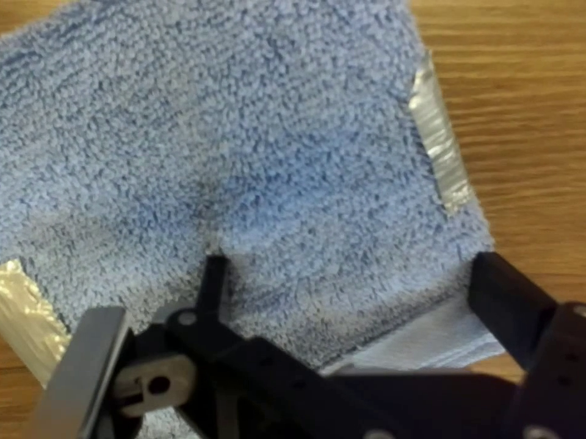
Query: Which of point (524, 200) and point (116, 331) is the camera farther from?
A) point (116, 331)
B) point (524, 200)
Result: B) point (524, 200)
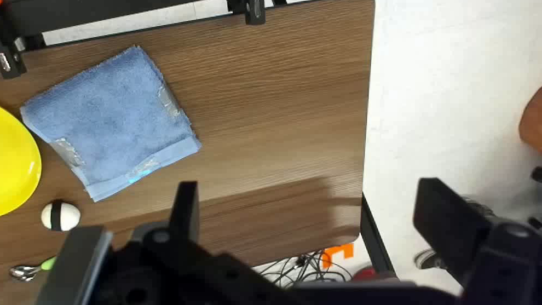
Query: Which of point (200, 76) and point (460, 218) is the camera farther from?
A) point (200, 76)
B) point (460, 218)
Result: A) point (200, 76)
